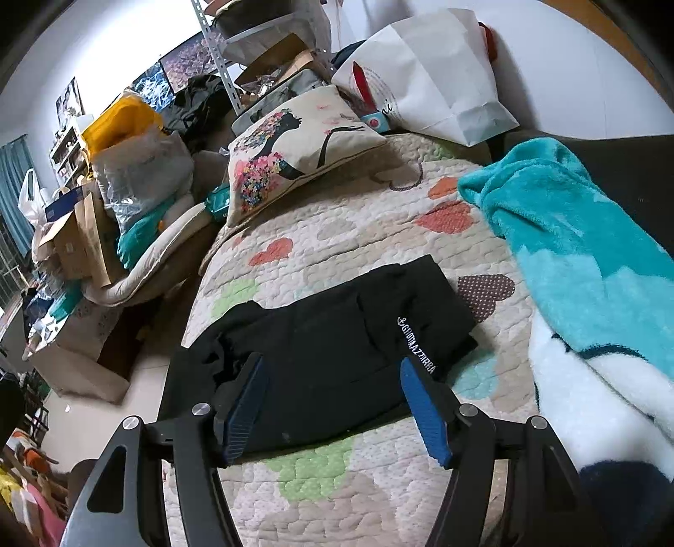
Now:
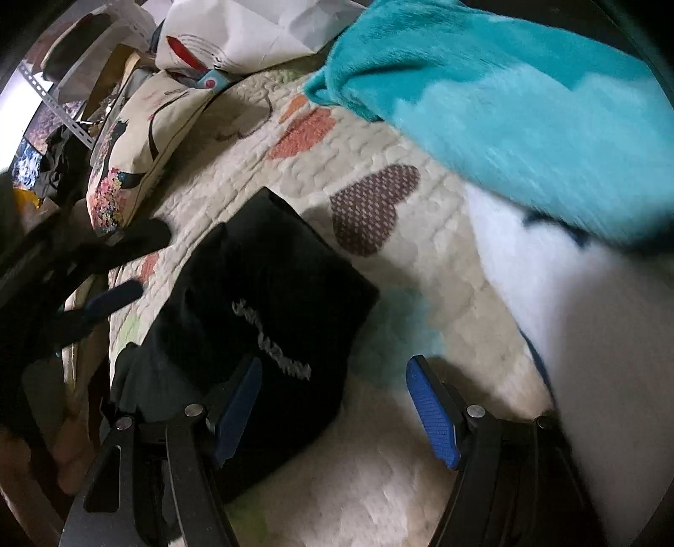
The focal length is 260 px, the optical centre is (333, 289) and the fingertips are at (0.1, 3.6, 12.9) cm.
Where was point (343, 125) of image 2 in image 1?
[478, 228]
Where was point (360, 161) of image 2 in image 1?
[483, 263]
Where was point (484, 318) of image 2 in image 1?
[521, 376]
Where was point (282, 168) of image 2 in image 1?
[427, 238]
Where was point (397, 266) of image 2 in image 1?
[486, 336]
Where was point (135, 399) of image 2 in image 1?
[253, 346]
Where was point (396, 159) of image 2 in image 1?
[505, 272]
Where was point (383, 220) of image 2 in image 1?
[487, 307]
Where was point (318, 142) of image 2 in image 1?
[458, 232]
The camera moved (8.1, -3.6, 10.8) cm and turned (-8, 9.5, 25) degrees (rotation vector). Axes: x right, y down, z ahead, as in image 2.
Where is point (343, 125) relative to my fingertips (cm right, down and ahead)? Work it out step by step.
In image 1: (478, 228)
Lens distortion: too large to triangulate
Depth ≈ 23.4 cm
Right of the camera ≈ 1.0 cm
Down from the camera ≈ -17.4 cm
From the fingertips = (right, down, depth) - fingertips = (1.0, -17.4, 23.4) - (0.1, 3.6, 12.9) = (0.9, -21.0, 10.5) cm
Between the fingers? no
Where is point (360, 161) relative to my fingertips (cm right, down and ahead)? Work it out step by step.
In image 1: (483, 263)
Lens distortion: too large to triangulate
Depth ≈ 20.3 cm
Right of the camera ≈ 2.3 cm
Down from the camera ≈ -11.0 cm
From the fingertips = (right, down, depth) - fingertips = (2.3, -11.0, 20.3) - (0.1, 3.6, 12.9) = (2.2, -14.6, 7.4) cm
Between the fingers? no
